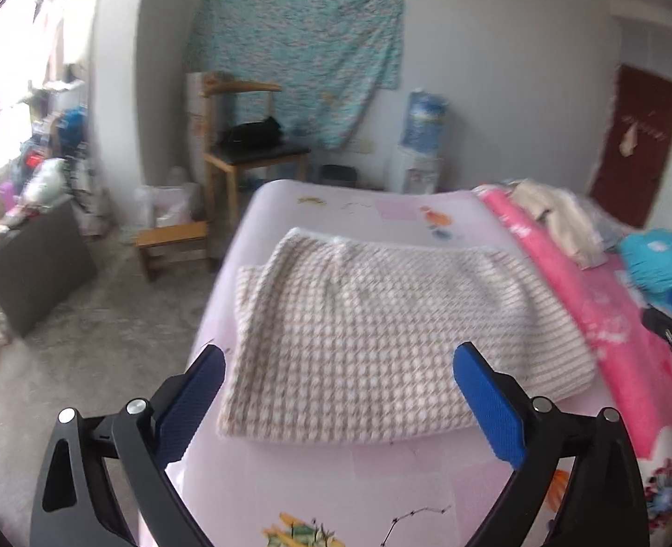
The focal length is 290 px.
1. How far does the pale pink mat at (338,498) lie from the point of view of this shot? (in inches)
7.6 inches
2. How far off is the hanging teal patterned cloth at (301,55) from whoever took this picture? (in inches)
50.3 inches
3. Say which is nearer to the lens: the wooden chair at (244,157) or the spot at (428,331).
the spot at (428,331)
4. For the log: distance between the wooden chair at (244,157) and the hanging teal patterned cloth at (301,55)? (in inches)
33.4 inches
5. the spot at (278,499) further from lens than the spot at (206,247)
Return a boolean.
false
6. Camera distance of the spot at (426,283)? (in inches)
13.4 inches
